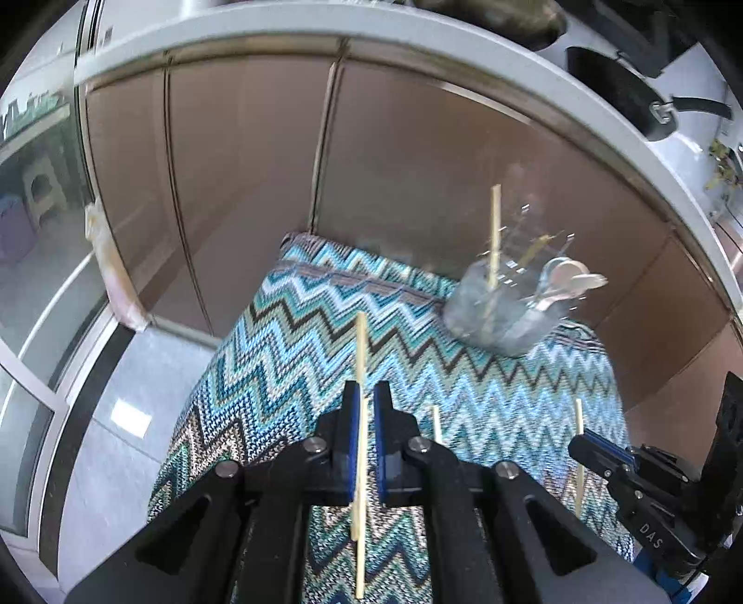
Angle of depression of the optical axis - 47°
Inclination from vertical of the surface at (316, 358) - 90°
